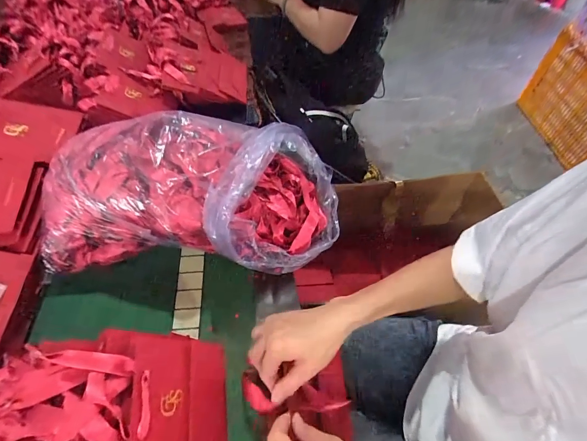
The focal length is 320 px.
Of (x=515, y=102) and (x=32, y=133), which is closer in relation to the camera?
(x=32, y=133)

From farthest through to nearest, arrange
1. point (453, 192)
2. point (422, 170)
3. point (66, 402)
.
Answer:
point (422, 170) → point (453, 192) → point (66, 402)

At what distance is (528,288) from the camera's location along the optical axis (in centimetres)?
35.2

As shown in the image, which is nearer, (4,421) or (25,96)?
(4,421)

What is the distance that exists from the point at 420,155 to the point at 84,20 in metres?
1.43

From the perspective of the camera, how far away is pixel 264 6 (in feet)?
4.08

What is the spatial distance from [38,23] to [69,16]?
80 millimetres

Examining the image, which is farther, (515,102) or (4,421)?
(515,102)

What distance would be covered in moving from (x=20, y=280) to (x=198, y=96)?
485mm

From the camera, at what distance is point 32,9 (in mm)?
850

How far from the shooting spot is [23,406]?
0.33 meters

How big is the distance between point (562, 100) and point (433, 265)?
160.3 cm

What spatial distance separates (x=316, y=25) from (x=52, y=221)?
3.021 feet

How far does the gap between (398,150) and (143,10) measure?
3.926 ft

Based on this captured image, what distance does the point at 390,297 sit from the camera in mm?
395

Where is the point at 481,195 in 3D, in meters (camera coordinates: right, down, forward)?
(0.523, -0.069, 0.897)

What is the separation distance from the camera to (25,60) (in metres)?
0.68

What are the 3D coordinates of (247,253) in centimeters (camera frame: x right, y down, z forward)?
(-6.7, 4.8, 46.8)

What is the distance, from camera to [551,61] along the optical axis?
1.53m

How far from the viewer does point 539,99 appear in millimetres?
1579

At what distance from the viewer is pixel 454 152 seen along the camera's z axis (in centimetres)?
160.9

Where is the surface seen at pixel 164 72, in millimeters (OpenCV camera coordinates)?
(-274, -315, 685)

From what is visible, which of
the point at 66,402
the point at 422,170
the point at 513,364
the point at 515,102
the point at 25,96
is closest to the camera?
the point at 513,364
